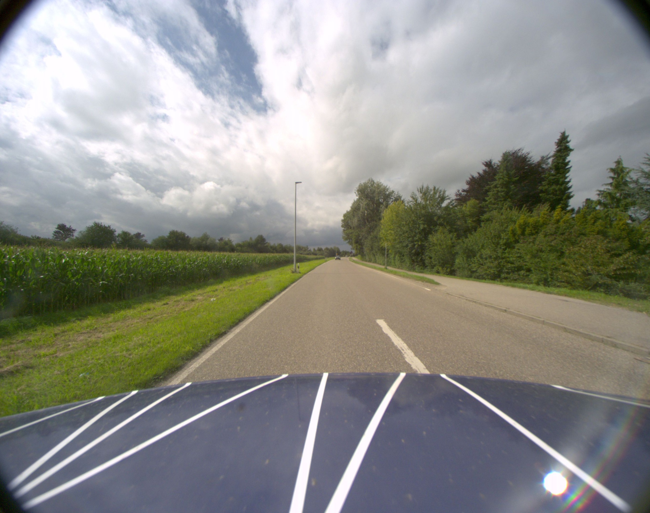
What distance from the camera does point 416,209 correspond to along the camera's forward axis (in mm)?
24916

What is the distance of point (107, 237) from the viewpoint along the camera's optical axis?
228 ft

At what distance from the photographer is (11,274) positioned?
605 centimetres

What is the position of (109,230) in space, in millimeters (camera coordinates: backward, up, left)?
(-69803, 8796, 66275)

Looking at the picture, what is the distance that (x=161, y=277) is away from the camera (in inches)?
443

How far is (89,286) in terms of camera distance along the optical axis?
26.7 feet

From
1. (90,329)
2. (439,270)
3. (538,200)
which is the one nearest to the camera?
(90,329)

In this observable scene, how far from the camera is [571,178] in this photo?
20.4 meters

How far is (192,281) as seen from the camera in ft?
46.4

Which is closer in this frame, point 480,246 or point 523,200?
point 480,246

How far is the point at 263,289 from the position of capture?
38.0 ft

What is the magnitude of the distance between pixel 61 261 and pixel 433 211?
2717 cm

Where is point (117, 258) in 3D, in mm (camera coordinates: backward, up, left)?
(-10033, 46, 9170)

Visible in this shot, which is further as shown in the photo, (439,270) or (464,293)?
(439,270)

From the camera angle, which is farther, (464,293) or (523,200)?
(523,200)

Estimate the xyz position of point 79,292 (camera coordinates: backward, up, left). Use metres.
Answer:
(-7.71, -1.15, 8.33)

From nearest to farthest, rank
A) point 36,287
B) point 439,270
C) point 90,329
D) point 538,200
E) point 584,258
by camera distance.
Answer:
point 90,329 → point 36,287 → point 584,258 → point 439,270 → point 538,200

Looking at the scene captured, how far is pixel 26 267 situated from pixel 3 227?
8194cm

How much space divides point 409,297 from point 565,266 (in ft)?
31.2

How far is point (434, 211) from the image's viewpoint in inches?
976

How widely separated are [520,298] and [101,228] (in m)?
96.6

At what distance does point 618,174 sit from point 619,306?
20.5 m

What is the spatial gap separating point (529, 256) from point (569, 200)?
15.0 metres
